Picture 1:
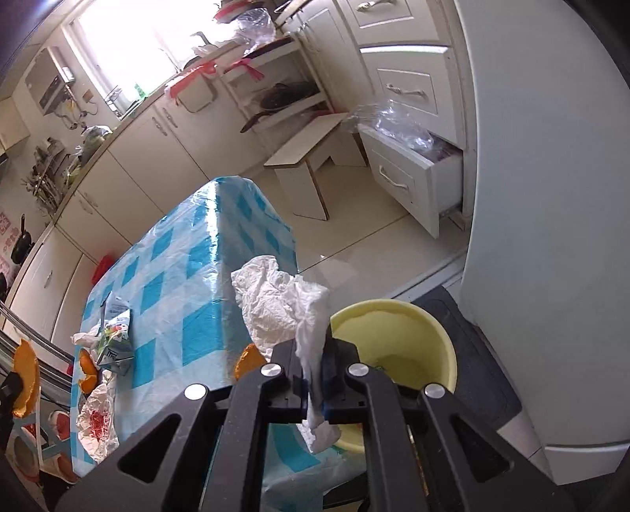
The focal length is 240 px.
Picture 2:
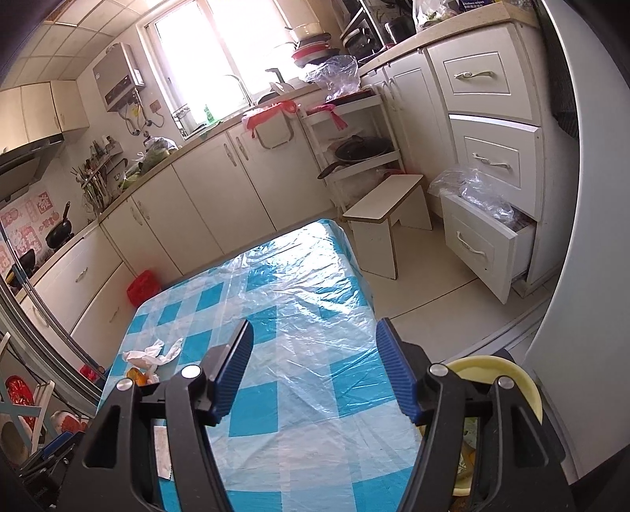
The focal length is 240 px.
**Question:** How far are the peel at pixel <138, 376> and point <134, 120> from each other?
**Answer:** 1998 millimeters

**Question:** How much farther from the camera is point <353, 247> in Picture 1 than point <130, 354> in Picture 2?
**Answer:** 505 millimeters

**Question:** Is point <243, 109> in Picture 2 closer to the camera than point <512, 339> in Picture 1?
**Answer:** No

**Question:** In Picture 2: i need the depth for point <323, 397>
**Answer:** 184 millimeters

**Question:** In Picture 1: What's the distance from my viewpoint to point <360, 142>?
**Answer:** 896 millimeters

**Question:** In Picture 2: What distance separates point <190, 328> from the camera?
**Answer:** 342 millimeters

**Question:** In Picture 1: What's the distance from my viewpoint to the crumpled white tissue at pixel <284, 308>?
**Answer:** 107 millimeters

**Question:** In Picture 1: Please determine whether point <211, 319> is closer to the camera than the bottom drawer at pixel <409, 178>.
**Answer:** Yes

